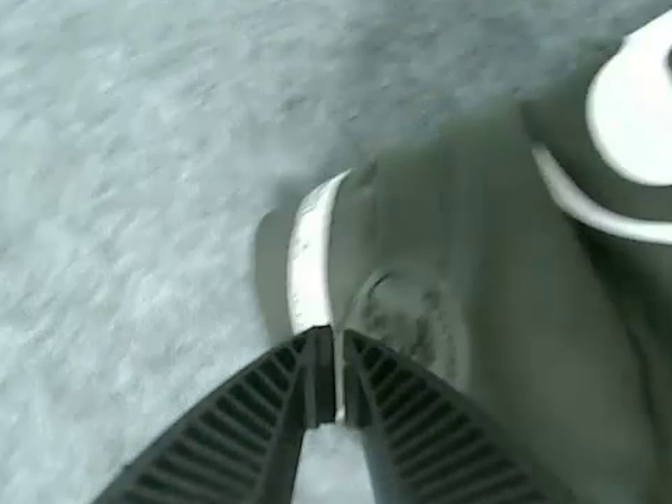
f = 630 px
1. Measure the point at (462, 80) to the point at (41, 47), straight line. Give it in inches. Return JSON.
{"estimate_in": 5.0}
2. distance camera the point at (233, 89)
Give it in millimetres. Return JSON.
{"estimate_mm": 189}
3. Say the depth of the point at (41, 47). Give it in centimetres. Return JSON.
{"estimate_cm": 19.7}
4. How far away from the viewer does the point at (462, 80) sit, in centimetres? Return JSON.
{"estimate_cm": 17.8}
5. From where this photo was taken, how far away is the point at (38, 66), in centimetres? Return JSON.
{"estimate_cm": 19.8}
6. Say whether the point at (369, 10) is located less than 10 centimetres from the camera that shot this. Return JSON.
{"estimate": false}
